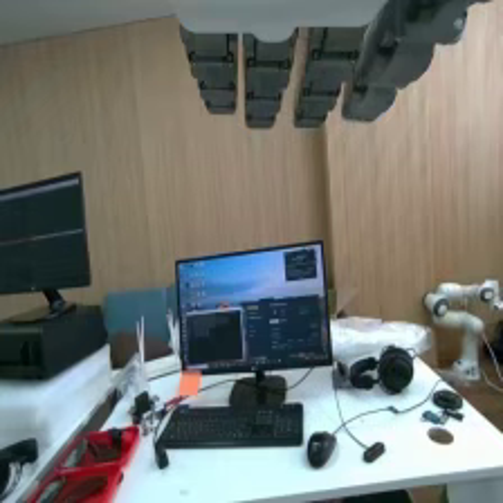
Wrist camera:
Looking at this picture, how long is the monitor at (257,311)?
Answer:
I make the monitor at (257,311) about 21.1 inches.
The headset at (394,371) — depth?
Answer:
40.1 inches, roughly.
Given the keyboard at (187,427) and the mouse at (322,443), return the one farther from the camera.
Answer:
My answer is the keyboard.
